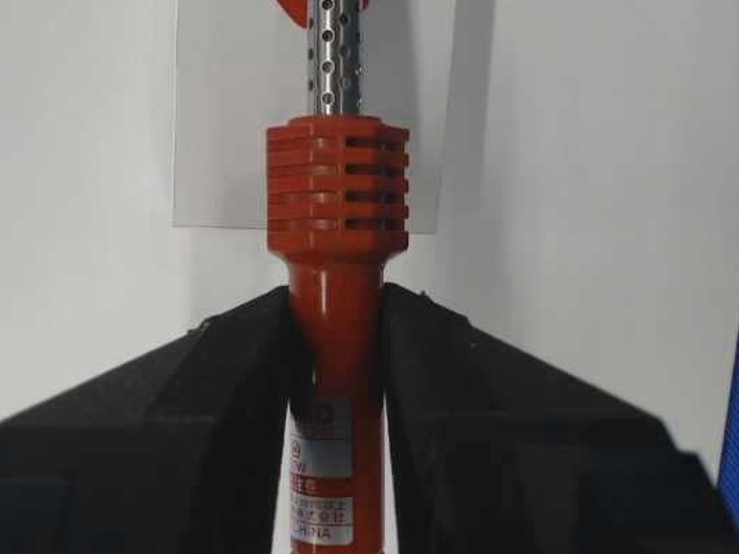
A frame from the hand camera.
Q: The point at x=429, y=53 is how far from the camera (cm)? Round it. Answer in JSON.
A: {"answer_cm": 19}
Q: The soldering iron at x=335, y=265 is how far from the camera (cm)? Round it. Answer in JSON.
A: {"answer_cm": 15}
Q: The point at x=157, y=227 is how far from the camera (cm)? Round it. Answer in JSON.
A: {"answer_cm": 19}
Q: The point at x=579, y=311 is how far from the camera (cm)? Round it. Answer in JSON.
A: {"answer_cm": 22}
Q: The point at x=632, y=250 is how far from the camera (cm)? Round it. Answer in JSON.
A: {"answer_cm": 21}
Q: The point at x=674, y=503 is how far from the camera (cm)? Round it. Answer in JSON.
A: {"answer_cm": 7}
